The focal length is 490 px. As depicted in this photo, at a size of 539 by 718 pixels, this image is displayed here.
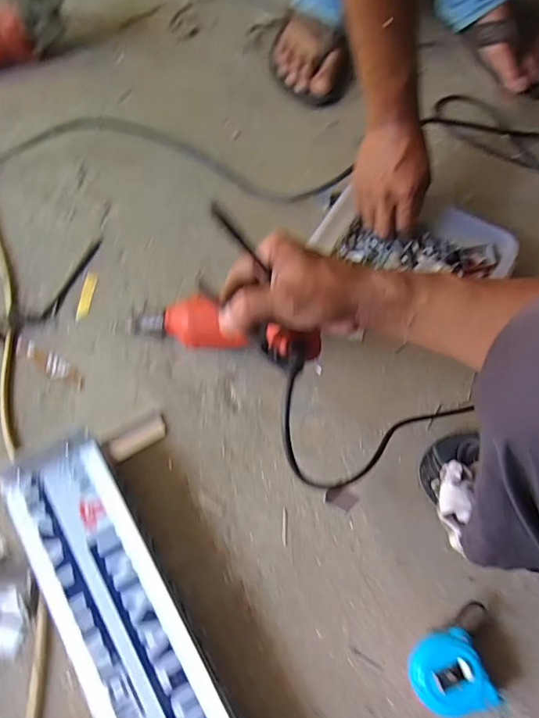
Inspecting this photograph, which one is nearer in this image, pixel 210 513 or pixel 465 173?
pixel 210 513

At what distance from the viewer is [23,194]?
699 millimetres

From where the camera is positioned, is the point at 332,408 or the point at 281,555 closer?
the point at 281,555

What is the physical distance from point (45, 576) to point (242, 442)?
0.775 ft

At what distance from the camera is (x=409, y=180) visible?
572 mm

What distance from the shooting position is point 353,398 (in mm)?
576

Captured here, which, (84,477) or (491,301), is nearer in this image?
(491,301)

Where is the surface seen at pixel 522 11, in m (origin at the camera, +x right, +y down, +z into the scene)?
(0.397, -0.537, 0.818)

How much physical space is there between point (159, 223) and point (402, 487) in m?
0.461

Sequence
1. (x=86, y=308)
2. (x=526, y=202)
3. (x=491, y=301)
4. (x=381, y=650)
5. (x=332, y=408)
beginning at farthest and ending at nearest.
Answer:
(x=526, y=202), (x=86, y=308), (x=332, y=408), (x=381, y=650), (x=491, y=301)

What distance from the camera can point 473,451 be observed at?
523 millimetres

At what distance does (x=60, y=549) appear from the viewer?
46.1cm

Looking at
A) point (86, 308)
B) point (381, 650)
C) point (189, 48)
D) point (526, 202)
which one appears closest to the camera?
point (381, 650)

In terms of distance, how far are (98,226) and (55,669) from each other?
53.1 cm

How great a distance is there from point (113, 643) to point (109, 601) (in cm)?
3.6

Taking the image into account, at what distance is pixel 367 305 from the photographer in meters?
0.394

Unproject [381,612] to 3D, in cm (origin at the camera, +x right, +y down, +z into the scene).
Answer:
(11.3, 25.7, 46.6)

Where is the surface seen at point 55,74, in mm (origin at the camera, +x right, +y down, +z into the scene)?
(-321, -423, 805)

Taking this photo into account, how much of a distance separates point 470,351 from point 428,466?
0.501 ft

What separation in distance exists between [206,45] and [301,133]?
0.252 metres

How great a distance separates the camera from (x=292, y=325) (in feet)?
1.273

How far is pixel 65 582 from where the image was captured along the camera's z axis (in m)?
0.448

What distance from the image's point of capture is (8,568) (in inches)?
19.42
